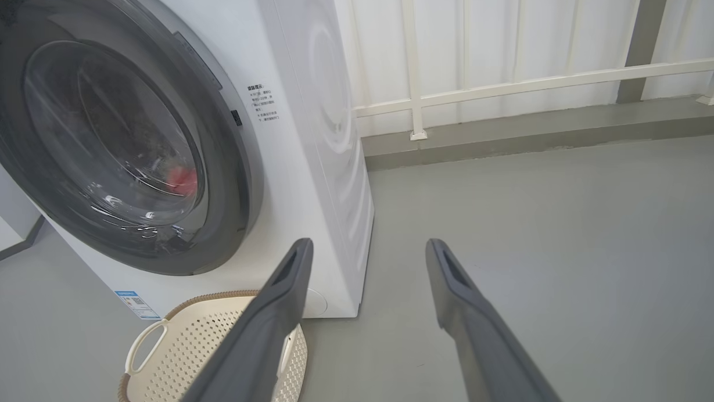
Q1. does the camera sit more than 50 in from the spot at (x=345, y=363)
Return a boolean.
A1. False

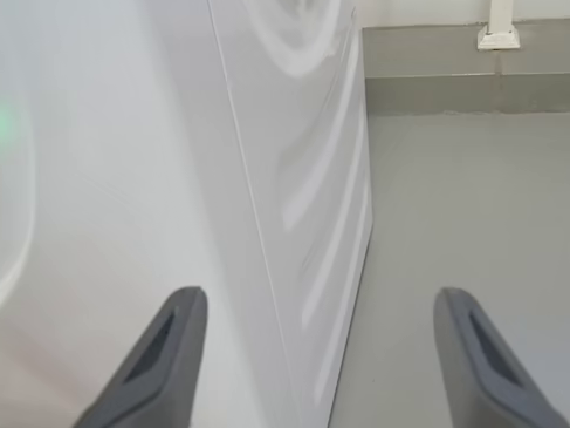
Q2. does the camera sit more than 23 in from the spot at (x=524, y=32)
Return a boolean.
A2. True

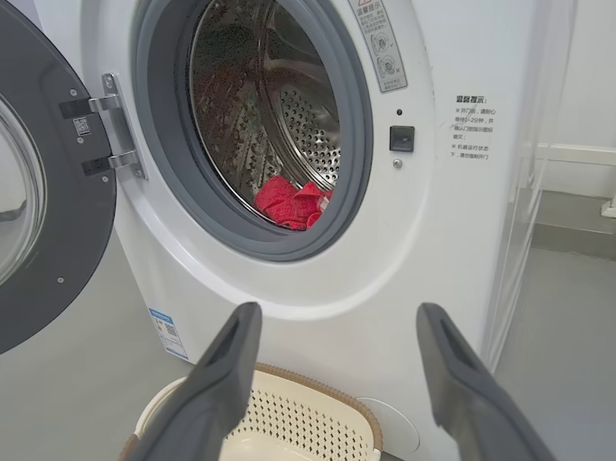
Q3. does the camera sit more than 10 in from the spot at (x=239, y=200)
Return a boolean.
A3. True

